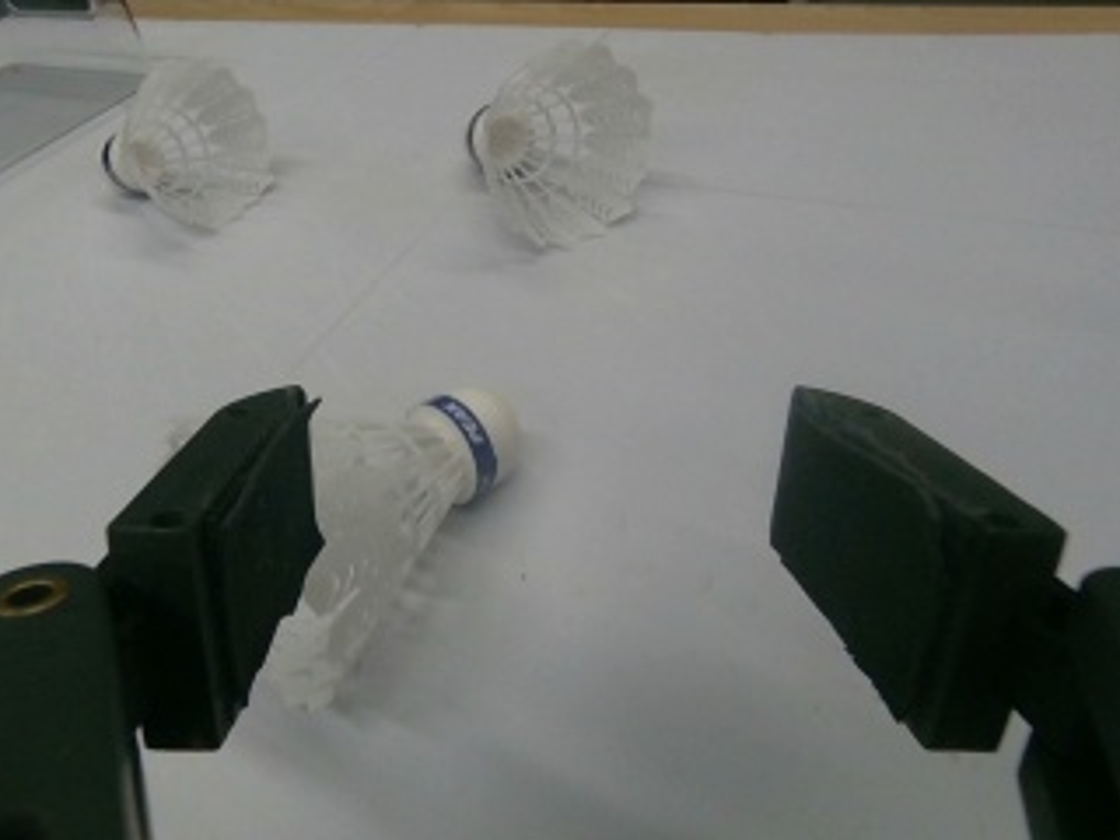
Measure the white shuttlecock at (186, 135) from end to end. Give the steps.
True size ≈ 6.3 cm
Opposite edges: (133, 105), (270, 183)
Size in the image = sqrt((270 - 133)^2 + (183 - 105)^2) = 158 px
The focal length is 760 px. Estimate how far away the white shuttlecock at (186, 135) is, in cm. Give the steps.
Depth = focal length * true size / size in the image = 760 * 6.3 / 158 = 30.3 cm
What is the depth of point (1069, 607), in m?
0.07
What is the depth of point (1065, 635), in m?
0.06
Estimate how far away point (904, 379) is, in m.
0.20
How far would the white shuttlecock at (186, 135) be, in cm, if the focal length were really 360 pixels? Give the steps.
Depth = focal length * true size / size in the image = 360 * 6.3 / 158 = 14.4 cm
